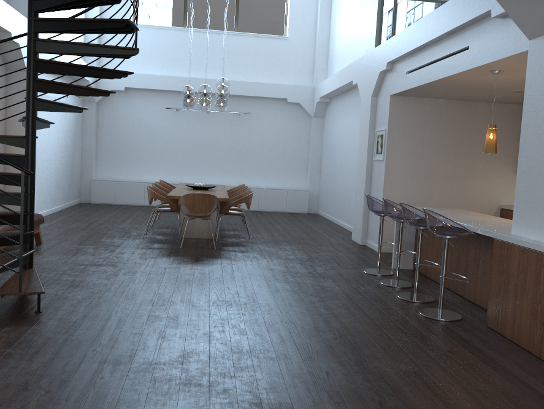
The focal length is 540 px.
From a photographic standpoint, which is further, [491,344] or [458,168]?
[458,168]

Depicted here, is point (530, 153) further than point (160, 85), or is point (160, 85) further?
point (160, 85)

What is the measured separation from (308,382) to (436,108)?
20.7ft

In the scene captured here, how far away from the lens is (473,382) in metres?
3.62

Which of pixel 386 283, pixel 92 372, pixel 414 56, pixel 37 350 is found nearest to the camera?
pixel 92 372

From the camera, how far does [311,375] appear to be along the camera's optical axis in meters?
3.58

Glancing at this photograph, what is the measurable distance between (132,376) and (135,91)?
11.7 metres

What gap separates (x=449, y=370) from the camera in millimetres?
3826

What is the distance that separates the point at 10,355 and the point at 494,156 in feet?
25.3

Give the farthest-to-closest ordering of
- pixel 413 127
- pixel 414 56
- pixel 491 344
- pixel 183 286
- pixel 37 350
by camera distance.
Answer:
pixel 413 127
pixel 414 56
pixel 183 286
pixel 491 344
pixel 37 350

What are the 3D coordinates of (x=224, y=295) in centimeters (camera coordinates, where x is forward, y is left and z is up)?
(551, 48, -92)

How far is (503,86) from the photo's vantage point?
23.2 ft

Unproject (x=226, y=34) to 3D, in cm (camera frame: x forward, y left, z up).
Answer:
(1423, 119, 444)

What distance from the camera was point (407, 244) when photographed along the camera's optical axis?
743 centimetres

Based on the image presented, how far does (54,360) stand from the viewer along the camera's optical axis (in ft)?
11.7

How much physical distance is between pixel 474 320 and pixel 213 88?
10.4 m

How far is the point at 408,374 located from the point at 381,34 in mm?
6714

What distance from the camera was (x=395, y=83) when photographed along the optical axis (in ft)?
27.3

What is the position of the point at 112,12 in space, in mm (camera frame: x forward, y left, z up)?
(13849, 4072, 4894)

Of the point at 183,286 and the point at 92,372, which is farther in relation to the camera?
the point at 183,286

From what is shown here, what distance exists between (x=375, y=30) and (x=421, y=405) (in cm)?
727

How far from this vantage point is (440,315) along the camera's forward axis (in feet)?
16.9

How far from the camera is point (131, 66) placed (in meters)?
14.0
